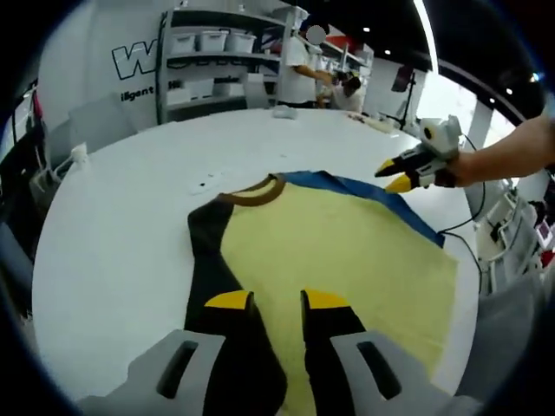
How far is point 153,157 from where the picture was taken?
1.334 feet

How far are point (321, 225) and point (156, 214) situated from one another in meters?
0.271

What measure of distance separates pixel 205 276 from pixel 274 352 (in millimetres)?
112

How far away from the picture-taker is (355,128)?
3.074 feet

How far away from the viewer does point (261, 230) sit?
25.8cm

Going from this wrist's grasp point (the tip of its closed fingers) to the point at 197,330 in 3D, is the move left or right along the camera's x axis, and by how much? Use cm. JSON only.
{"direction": "left", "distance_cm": 3.3}

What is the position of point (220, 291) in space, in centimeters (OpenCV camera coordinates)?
(-6.5, 8.9, 17.5)

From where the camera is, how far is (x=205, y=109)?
6.187 feet

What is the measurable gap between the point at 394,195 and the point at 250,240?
0.340m

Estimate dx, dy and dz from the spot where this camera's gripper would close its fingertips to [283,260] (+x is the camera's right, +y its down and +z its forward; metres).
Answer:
(0.005, 0.016, 0.101)

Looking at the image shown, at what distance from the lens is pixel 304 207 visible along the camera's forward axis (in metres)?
0.310

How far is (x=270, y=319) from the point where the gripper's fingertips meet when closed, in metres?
0.077

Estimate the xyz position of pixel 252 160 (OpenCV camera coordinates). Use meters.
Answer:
(-0.068, -0.113, 0.428)

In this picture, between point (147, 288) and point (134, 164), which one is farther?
point (134, 164)

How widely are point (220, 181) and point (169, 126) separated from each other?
552 mm

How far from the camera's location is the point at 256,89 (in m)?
1.827

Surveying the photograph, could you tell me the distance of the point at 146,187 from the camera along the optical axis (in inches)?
11.99

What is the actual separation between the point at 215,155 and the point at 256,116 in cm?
50.4

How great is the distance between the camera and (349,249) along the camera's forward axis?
0.826 ft

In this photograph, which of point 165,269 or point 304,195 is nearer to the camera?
point 165,269

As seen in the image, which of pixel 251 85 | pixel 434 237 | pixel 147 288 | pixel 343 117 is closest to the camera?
pixel 147 288

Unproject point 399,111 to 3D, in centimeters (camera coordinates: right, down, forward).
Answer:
(140.2, -114.6, 163.2)

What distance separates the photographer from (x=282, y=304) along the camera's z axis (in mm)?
180

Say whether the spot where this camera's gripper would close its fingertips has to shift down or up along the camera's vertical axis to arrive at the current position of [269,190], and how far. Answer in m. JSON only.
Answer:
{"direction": "up", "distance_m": 0.082}

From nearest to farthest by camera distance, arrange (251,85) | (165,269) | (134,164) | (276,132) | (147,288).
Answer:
(147,288)
(165,269)
(134,164)
(276,132)
(251,85)

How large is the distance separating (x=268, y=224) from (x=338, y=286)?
0.436 ft
